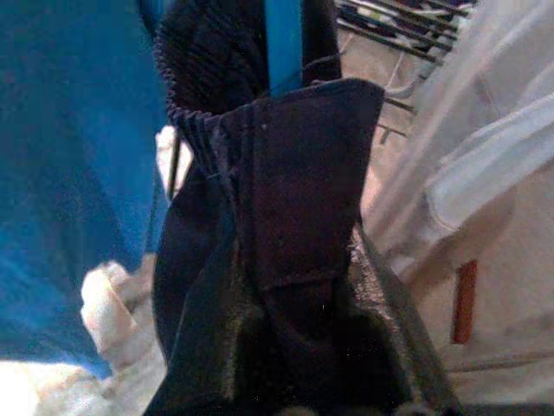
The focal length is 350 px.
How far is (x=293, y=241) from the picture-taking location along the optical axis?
0.064m

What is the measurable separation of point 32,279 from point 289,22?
463 mm

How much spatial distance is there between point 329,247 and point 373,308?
13mm

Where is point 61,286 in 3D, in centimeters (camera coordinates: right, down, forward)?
(-28.1, 10.8, 45.7)

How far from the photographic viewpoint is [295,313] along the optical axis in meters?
0.065

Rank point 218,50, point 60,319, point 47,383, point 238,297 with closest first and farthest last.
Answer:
1. point 238,297
2. point 218,50
3. point 60,319
4. point 47,383

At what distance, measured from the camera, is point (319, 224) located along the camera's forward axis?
0.065m

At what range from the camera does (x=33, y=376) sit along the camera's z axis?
68.8 cm

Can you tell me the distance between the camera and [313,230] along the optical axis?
6.5 cm

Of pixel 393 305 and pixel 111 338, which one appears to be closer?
pixel 393 305

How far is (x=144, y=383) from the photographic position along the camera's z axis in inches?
27.81

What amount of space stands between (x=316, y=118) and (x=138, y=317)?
0.825 m

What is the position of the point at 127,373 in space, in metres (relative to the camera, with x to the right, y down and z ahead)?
(-0.304, 0.344, 0.713)

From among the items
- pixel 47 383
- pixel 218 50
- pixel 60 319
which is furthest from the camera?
pixel 47 383

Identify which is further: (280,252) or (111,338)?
(111,338)

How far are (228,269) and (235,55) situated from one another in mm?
89

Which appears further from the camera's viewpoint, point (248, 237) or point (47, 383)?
point (47, 383)

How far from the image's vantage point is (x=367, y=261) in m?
0.066

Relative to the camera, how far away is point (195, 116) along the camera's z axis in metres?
0.081

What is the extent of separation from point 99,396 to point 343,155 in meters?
0.813

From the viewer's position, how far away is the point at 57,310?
0.472 metres

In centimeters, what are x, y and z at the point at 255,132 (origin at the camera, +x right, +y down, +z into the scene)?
(-0.4, -1.3, 6.2)
